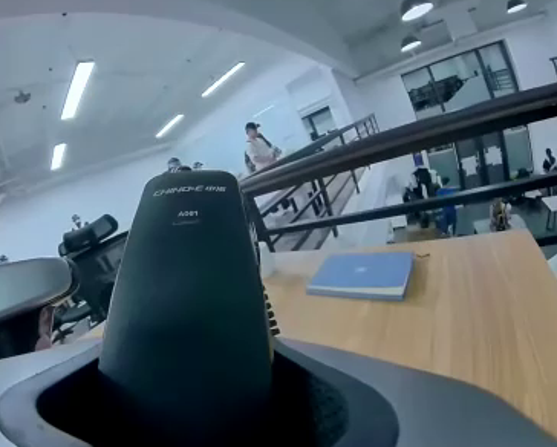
<question>Could you estimate how far the handset is from the camera (centimetres)?</question>
<answer>8.6</answer>
<question>How far away from the viewer does the spot at x=271, y=81 sit (centimetres)?</question>
<answer>487.4</answer>
